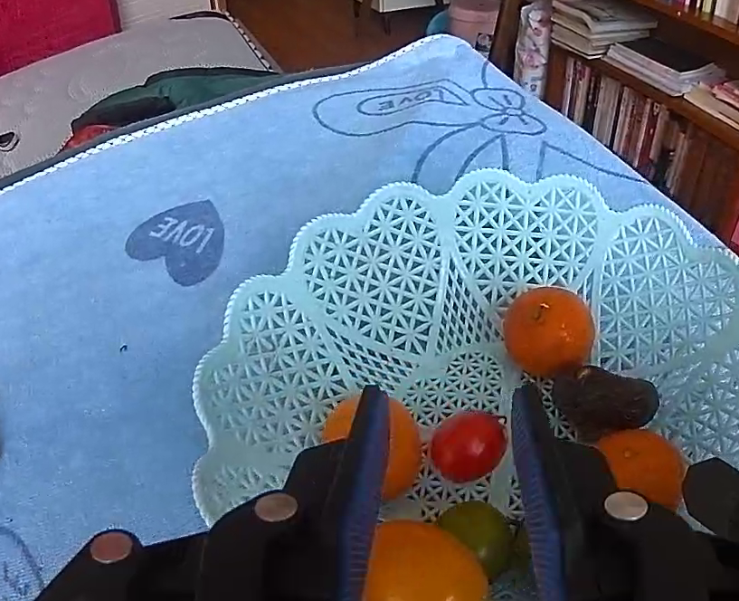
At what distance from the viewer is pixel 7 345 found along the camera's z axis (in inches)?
10.58

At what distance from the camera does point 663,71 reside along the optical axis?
127.4 cm

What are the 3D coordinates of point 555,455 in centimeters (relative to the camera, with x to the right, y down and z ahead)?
(3.2, 2.8, 9.1)

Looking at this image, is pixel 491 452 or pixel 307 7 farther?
pixel 307 7

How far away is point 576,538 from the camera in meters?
0.07

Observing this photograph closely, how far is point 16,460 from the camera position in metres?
0.22

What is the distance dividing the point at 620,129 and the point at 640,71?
241 mm

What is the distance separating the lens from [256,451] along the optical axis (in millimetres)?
190

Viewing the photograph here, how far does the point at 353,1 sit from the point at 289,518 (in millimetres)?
3210

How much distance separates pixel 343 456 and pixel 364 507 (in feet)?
0.03

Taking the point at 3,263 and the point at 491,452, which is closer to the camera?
the point at 491,452

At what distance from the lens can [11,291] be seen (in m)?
0.30

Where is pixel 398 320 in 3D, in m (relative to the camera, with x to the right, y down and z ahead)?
(0.013, 0.009, 0.249)

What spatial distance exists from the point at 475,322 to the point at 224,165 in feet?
0.71

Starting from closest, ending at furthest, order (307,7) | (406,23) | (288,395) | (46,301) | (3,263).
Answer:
(288,395) < (46,301) < (3,263) < (406,23) < (307,7)

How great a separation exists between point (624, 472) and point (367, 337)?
0.12 m

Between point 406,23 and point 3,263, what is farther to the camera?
point 406,23

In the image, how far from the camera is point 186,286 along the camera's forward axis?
289 millimetres

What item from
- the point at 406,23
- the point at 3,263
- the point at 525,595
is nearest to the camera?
the point at 525,595

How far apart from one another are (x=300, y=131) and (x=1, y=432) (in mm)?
281

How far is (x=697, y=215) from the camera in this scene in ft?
4.43

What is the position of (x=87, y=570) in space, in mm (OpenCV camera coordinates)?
(-41, 38, 65)

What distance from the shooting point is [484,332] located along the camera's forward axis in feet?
0.82
